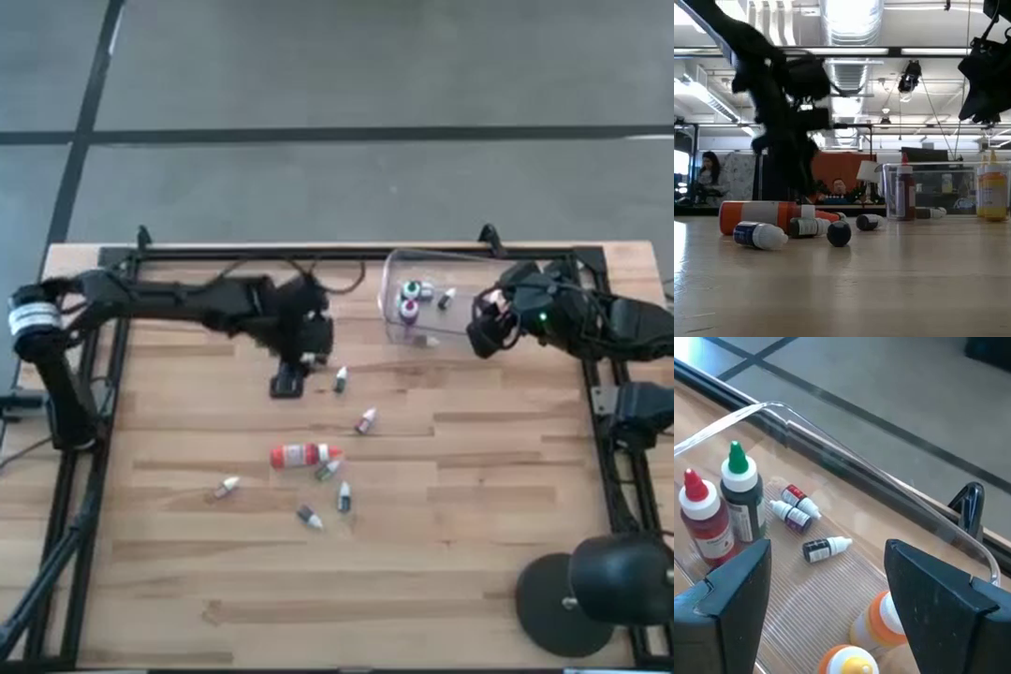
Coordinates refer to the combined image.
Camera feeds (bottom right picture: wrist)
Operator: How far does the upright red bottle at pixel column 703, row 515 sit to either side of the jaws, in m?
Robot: 0.085 m left
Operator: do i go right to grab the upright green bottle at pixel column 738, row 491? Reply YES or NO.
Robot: NO
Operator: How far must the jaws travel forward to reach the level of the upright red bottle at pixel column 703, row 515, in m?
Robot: 0.109 m
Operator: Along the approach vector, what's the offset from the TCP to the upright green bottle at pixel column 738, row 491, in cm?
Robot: 13.3 cm
